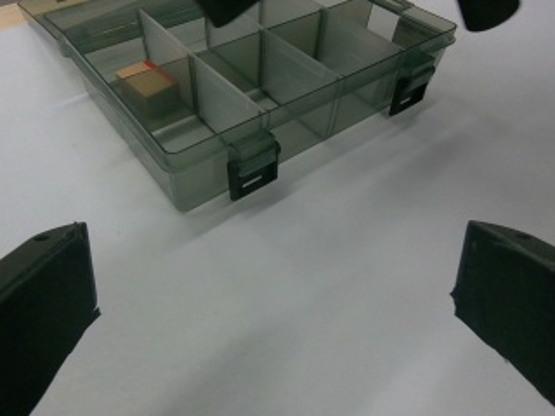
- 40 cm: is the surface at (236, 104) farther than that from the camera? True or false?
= False
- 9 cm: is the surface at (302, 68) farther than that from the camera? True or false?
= True
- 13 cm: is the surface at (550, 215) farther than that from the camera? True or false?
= True
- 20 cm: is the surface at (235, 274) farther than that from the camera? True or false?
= False
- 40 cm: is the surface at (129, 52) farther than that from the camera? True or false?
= False
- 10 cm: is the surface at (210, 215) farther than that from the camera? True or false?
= True
